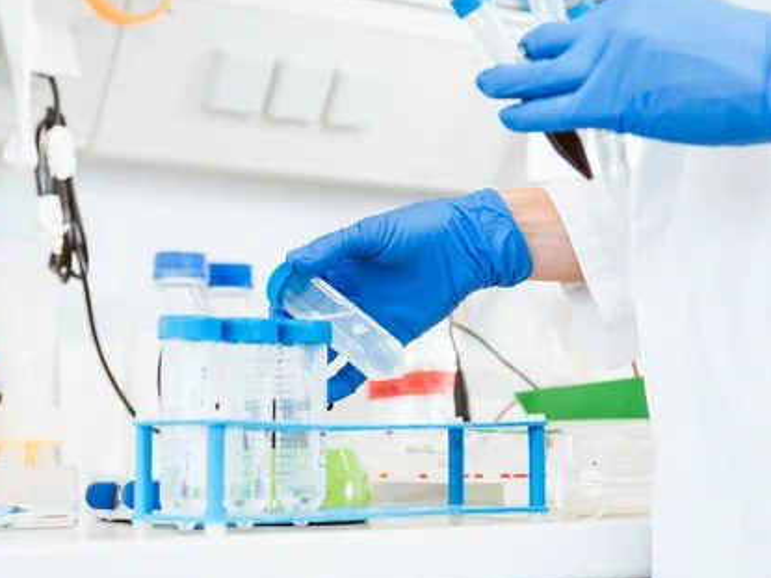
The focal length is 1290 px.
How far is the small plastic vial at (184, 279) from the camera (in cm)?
177.3
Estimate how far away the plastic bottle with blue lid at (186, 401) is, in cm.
97.8
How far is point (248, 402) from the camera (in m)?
0.98
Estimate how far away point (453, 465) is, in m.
0.98
